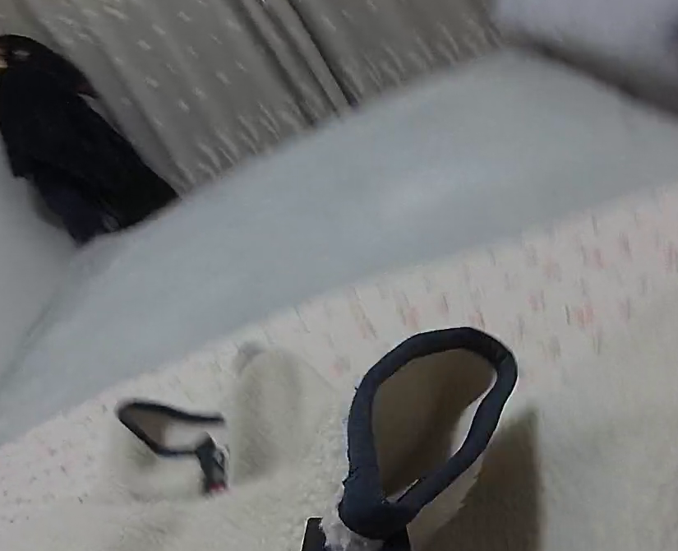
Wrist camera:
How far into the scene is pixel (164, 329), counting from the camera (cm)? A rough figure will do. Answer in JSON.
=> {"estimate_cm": 64}
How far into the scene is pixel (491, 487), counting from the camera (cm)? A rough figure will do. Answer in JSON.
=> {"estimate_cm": 21}
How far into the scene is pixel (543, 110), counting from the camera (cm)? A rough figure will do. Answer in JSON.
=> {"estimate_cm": 66}
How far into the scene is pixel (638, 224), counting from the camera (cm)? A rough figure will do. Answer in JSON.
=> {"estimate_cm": 35}
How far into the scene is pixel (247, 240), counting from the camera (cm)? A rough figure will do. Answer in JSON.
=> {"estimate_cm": 76}
